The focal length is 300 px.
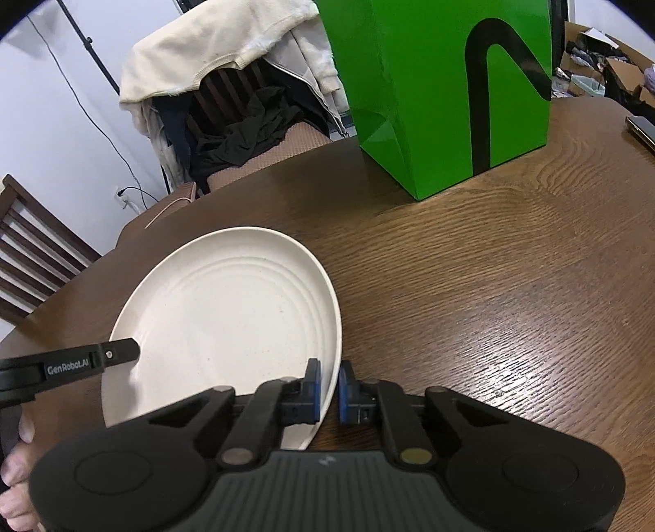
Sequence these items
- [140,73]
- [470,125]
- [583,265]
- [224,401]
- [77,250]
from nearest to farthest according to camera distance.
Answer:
1. [224,401]
2. [583,265]
3. [470,125]
4. [140,73]
5. [77,250]

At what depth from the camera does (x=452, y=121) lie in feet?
0.583

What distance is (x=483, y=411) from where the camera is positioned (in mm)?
73

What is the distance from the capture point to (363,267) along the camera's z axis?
0.690ft

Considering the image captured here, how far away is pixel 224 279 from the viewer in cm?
21.1

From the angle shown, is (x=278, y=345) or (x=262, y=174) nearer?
(x=278, y=345)

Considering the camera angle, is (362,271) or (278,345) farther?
(362,271)

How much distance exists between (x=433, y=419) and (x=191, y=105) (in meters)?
1.064

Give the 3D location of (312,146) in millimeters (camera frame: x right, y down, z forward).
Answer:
(-44, -412, 767)

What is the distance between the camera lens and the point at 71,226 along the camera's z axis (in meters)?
0.818

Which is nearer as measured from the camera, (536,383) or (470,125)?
(536,383)

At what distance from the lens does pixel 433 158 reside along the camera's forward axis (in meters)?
0.200

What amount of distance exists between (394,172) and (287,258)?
121 millimetres

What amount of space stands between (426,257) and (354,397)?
13.2 cm

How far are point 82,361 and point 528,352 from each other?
0.862 feet

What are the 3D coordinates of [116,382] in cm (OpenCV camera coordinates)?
(-15.4, 6.2, 17.5)

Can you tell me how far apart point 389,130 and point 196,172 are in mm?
894

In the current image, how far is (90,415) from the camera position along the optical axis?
0.707 ft

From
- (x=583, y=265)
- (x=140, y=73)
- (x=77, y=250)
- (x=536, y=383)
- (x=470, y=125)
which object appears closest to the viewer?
(x=536, y=383)

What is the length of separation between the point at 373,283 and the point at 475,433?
5.78 inches

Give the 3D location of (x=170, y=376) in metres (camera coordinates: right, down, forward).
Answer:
(-0.108, 0.055, 0.184)

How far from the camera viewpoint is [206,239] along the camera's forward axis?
8.40 inches

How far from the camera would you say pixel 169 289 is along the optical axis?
21.6cm
